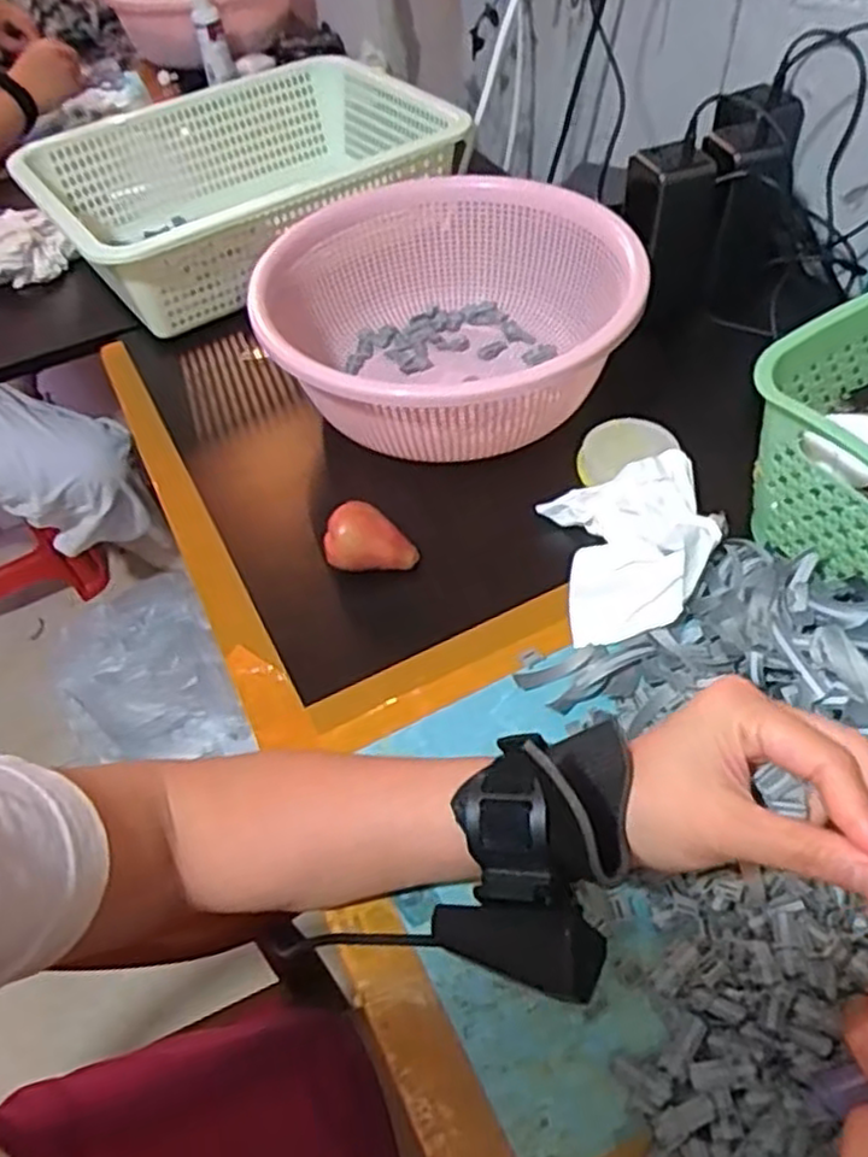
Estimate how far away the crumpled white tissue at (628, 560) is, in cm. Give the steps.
Endpoints: (569, 579), (721, 524)
True size: about 10.7 cm
Size in the image = sqrt((721 - 569)^2 + (579 - 524)^2) = 162 px
Focal length: about 820 px
Distance from the camera = focal length * true size / size in the image = 820 * 10.7 / 162 = 54.2 cm
